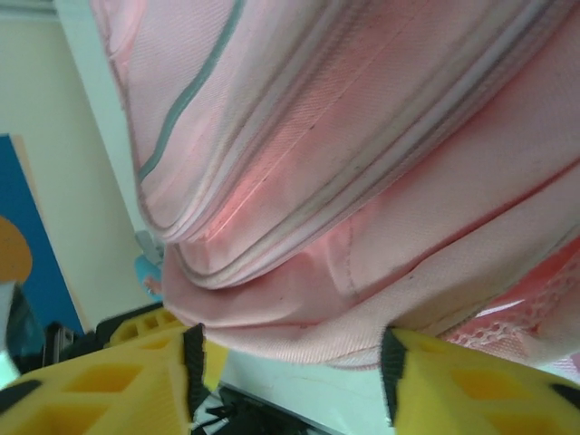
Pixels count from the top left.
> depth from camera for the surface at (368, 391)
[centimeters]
Approximately 30.7 cm.
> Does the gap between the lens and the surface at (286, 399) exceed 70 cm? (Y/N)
N.
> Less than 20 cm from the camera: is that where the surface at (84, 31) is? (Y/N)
N.
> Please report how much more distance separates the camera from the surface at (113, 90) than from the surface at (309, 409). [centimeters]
About 15.4 cm further away.
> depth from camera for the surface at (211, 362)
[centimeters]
Close to 19.4 cm.
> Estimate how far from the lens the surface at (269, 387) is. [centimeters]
Estimated at 44.1 cm.
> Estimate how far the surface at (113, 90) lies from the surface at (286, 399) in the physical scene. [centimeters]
Around 50.4 cm.
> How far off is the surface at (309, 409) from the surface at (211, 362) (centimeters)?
About 24.2 cm, straight-line.
